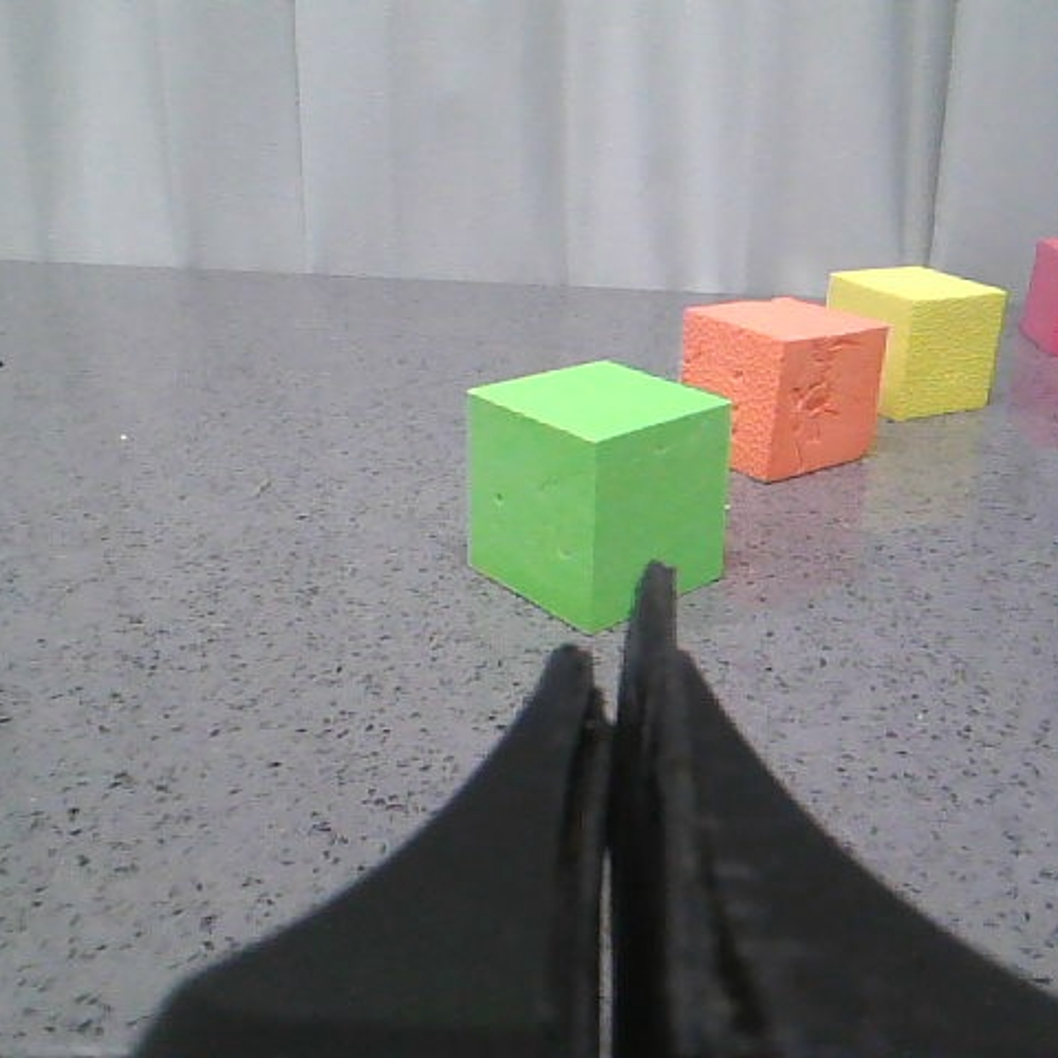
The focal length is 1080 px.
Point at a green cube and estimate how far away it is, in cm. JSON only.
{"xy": [598, 461], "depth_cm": 30.1}
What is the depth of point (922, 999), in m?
0.060
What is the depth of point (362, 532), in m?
0.381
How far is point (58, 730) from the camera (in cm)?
26.7
